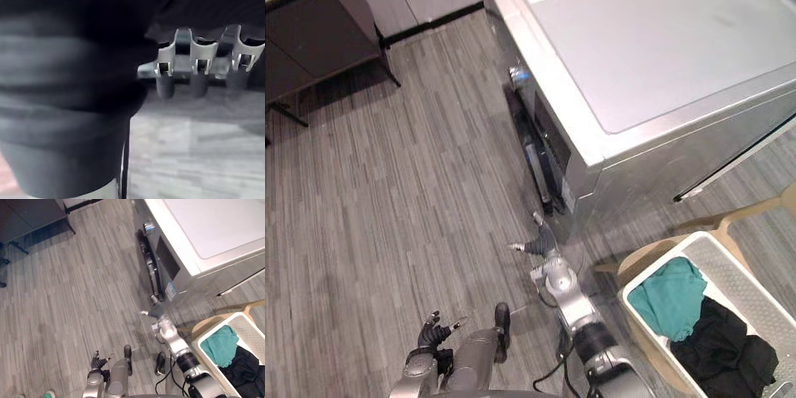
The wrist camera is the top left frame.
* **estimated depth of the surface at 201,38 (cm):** 12.0
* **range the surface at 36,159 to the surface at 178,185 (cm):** 125.8
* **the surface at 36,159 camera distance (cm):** 7.3
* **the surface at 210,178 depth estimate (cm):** 95.9
